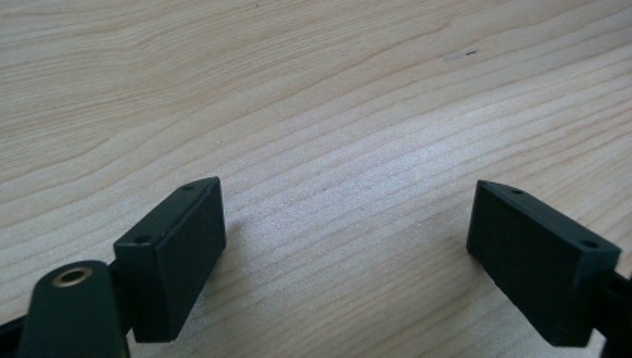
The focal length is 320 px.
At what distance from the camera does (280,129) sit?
124mm

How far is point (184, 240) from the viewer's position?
68 mm

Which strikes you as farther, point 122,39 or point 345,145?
point 122,39

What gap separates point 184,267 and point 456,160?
9.7 centimetres

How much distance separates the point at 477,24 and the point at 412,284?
130mm

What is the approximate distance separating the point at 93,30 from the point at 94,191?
0.286ft

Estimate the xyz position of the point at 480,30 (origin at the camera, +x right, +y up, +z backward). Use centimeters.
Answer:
(7.8, 7.1, -15.3)

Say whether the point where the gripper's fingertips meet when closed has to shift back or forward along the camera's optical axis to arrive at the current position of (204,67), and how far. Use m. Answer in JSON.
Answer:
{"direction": "forward", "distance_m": 0.026}

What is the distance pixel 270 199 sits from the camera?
0.363ft

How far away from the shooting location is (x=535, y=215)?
71 millimetres

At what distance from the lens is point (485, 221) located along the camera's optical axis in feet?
0.277

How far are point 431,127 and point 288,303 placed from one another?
83mm

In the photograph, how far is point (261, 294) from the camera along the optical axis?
0.316ft

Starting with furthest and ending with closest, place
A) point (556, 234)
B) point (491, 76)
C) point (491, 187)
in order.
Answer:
point (491, 76) > point (491, 187) > point (556, 234)

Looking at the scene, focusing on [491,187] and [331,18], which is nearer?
[491,187]

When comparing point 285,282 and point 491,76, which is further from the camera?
point 491,76

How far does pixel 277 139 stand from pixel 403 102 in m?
0.053

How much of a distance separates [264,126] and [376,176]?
1.84 inches

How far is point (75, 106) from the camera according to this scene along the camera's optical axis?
0.421 ft

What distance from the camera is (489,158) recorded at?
0.119 meters

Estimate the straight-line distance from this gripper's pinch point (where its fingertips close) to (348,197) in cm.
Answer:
0.3

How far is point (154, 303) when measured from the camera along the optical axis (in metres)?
0.062

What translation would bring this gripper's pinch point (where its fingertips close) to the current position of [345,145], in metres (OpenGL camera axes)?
(0.001, 0.020, -0.007)

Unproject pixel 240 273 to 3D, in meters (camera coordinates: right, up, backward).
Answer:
(-0.023, -0.029, -0.099)

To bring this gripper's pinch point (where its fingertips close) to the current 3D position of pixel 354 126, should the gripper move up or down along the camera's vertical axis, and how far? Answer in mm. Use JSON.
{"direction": "up", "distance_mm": 28}

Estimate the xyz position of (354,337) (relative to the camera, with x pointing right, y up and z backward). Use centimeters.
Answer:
(1.1, -4.5, -9.1)

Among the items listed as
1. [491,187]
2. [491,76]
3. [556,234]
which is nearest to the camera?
[556,234]
